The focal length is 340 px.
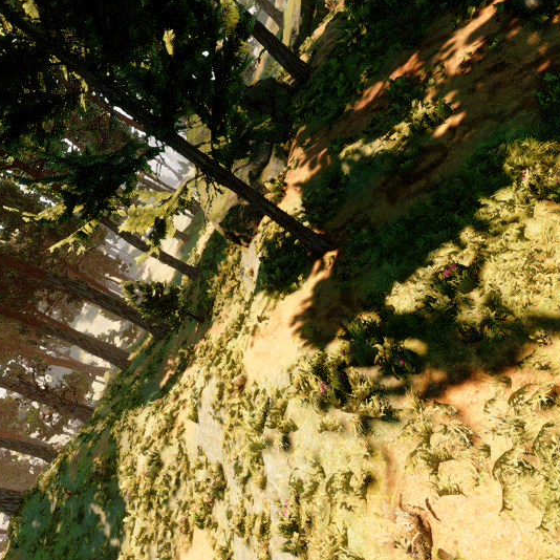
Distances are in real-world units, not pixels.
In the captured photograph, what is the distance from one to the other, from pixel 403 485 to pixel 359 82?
8932 millimetres

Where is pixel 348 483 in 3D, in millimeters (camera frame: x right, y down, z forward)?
(691, 2055, 3528)

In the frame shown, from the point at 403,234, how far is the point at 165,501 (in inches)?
378

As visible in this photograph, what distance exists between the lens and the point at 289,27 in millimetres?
20135

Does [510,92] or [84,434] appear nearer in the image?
[510,92]

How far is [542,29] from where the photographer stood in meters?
5.01

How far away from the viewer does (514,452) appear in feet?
9.23

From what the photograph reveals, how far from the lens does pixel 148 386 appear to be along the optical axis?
1544 cm

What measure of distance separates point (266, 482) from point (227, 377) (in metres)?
2.64

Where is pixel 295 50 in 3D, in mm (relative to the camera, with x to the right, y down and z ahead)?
(947, -14440, 20442)

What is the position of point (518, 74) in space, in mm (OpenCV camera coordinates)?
(3609, -3116, 5041)

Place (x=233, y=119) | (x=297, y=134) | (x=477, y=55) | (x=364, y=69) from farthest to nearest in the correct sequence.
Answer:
(x=297, y=134) > (x=364, y=69) > (x=233, y=119) > (x=477, y=55)

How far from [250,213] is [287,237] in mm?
2118

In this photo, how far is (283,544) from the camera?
12.7 feet

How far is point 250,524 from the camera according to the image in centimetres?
594

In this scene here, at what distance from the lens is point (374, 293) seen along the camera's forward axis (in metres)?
5.36

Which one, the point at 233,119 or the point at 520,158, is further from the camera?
the point at 233,119

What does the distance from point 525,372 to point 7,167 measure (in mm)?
22245

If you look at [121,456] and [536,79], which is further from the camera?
[121,456]

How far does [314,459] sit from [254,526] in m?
2.71

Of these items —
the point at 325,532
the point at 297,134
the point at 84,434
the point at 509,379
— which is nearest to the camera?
the point at 509,379

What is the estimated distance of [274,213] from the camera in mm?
6404

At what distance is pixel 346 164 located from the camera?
7.38 metres
